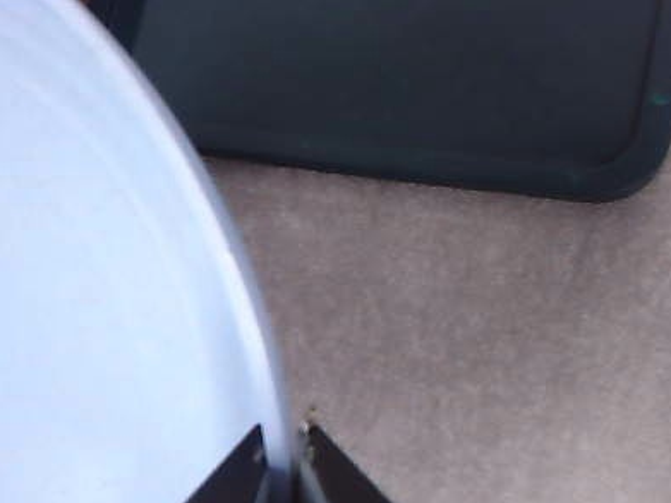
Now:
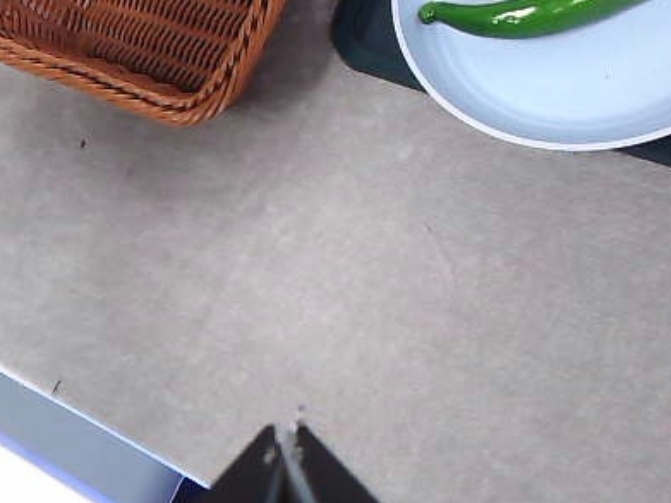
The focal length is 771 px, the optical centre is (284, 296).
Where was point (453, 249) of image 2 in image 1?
hidden
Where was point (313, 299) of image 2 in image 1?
hidden
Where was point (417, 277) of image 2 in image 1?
hidden
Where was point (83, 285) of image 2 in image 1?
out of view
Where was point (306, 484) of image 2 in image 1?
on the gripper
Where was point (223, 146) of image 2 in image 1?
out of view
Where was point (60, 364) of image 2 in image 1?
out of view
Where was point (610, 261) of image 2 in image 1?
[427, 317]
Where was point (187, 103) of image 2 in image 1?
out of view
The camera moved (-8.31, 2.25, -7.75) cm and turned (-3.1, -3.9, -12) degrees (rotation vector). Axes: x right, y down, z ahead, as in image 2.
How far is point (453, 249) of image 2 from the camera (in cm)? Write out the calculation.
Same point in image 1: hidden, so can't triangulate
Estimated depth ≈ 40.7 cm
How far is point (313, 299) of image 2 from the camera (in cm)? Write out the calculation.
Same point in image 1: hidden, so can't triangulate
Estimated depth ≈ 42.9 cm
